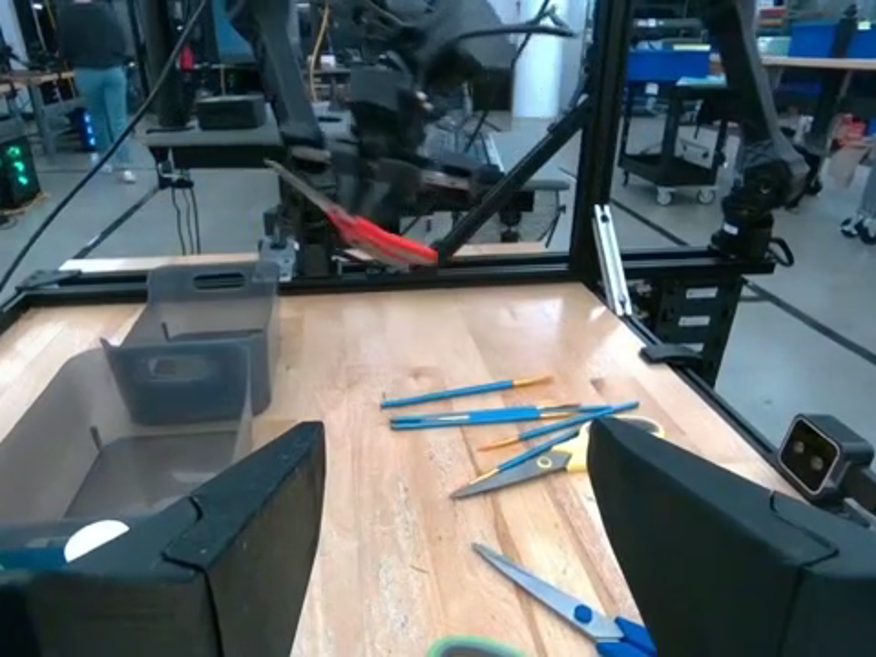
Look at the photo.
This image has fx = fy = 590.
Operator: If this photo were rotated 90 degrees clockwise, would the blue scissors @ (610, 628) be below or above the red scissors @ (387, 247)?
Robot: below
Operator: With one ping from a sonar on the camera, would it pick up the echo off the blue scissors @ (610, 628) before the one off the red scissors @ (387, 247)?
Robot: yes
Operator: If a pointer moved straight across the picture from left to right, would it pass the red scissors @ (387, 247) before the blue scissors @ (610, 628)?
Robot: yes
